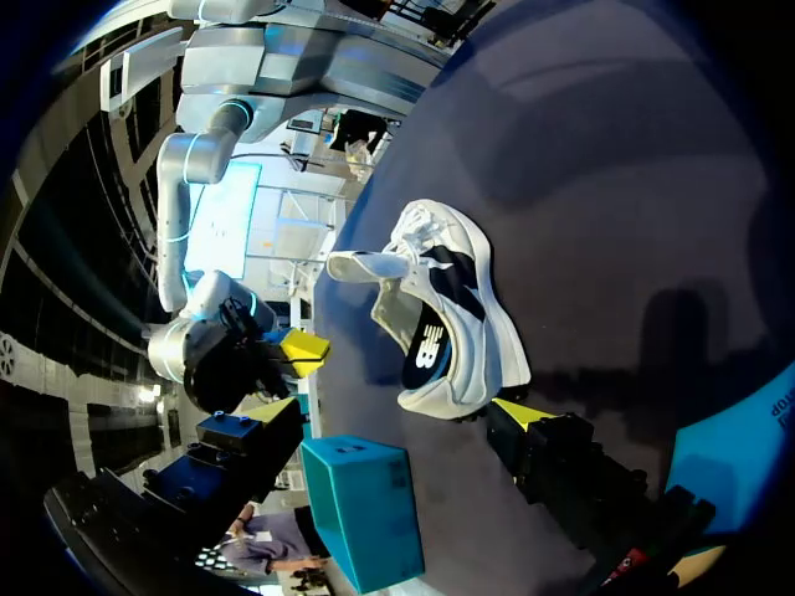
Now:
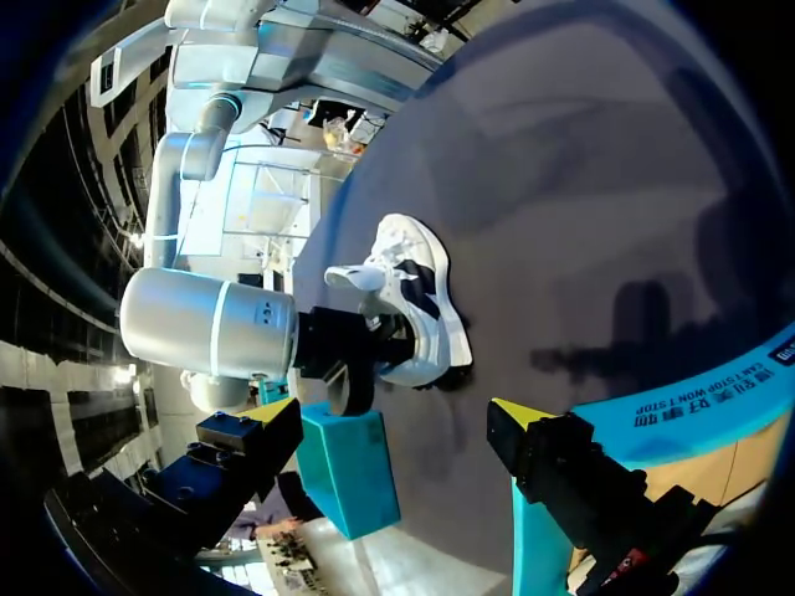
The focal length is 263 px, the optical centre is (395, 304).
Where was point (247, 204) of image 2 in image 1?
[273, 230]
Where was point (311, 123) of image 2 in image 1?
[332, 147]
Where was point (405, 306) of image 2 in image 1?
[437, 300]
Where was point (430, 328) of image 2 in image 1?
[473, 331]
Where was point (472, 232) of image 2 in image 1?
[519, 209]
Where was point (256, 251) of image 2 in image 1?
[283, 279]
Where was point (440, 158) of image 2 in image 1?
[468, 136]
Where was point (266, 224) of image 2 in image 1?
[292, 251]
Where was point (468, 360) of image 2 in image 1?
[526, 378]
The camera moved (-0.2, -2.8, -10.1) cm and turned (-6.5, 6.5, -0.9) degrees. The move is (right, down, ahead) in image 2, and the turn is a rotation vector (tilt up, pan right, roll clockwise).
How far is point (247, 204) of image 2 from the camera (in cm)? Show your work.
Match in image 1: (273, 230)
Lens distortion: too large to triangulate
Depth ~ 323.0 cm
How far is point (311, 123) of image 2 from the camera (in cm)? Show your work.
Match in image 1: (332, 147)
Lens distortion: too large to triangulate
Depth ~ 211.2 cm
